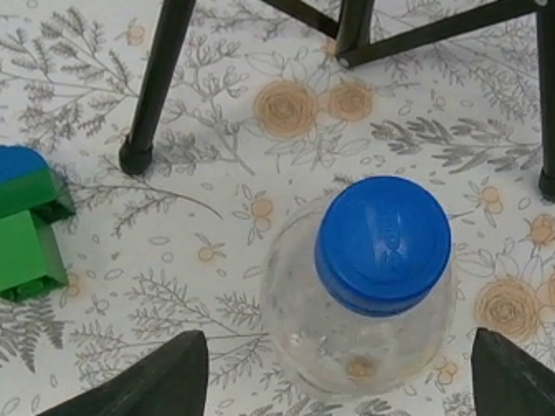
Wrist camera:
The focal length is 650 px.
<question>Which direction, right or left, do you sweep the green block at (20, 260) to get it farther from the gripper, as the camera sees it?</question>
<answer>left</answer>
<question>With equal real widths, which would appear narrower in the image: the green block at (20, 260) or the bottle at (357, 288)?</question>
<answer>the green block</answer>
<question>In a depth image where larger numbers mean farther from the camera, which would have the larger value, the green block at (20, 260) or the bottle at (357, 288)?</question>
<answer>the green block</answer>
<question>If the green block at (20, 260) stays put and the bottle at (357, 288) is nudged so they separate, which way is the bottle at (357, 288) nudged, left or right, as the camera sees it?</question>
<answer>right</answer>
